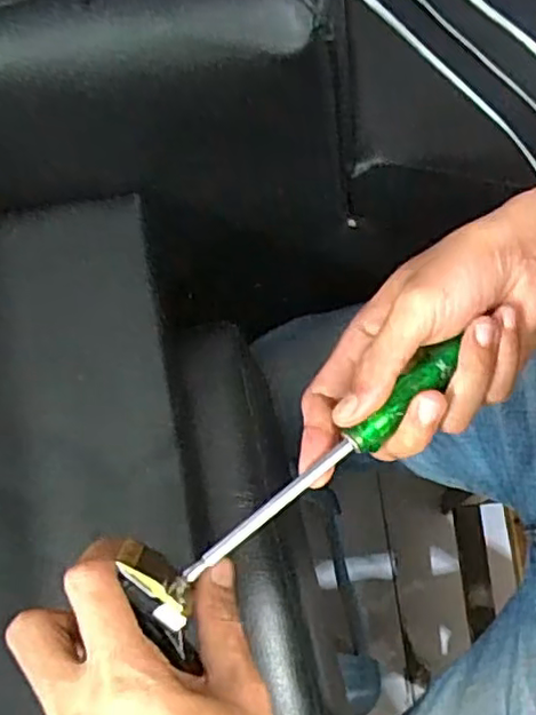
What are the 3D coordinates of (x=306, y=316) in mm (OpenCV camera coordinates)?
(40, -36, 689)

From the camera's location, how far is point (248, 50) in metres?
0.43

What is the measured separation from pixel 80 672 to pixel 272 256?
405 millimetres

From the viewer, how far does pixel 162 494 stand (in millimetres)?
447

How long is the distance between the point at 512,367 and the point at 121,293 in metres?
0.27

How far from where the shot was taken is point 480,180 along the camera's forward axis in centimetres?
57.8

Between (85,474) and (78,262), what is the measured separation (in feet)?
0.46

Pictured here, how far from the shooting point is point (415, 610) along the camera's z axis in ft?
3.31

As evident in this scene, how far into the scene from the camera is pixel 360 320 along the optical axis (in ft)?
1.22

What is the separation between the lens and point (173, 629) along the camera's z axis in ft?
0.98

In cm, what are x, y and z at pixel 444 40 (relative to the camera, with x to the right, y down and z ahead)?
(14.5, -25.2, 59.9)

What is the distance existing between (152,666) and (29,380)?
0.26m

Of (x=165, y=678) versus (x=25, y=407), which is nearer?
(x=165, y=678)

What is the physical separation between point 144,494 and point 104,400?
0.07 meters

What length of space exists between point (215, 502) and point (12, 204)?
0.23 meters

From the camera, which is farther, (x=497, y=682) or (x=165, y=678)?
(x=497, y=682)

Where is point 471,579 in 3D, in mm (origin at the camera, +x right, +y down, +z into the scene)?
(265, 290, 888)

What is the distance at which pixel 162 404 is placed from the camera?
46.7 centimetres

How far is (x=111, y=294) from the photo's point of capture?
50.1 centimetres

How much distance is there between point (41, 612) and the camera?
31.0 centimetres
